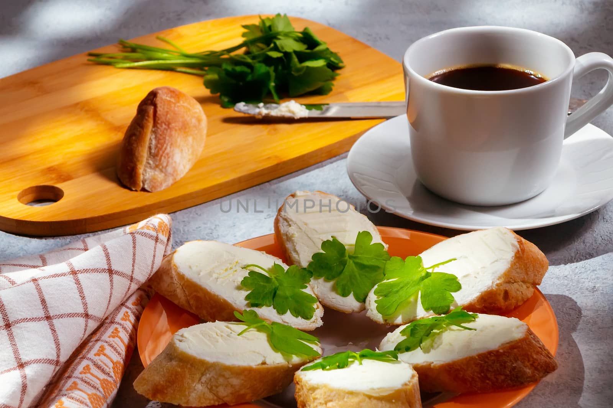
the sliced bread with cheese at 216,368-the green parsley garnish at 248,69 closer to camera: sliced bread with cheese
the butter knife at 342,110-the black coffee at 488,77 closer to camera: black coffee
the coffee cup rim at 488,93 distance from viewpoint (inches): 18
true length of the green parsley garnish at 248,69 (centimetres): 16
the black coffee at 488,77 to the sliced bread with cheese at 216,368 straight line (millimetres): 222
